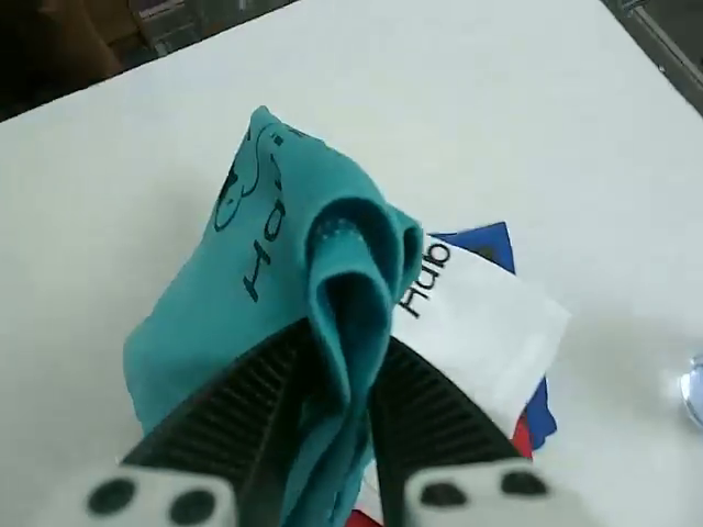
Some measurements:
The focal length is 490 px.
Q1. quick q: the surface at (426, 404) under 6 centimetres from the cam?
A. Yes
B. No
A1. B

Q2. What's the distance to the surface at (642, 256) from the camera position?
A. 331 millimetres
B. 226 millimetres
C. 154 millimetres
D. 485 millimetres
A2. A

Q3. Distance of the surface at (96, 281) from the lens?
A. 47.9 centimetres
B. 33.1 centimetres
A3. B

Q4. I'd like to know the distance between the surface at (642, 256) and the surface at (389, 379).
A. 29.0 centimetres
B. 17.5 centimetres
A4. A

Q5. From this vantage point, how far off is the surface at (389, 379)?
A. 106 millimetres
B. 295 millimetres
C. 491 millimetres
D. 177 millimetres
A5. A

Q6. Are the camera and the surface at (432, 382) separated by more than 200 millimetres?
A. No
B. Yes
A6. A

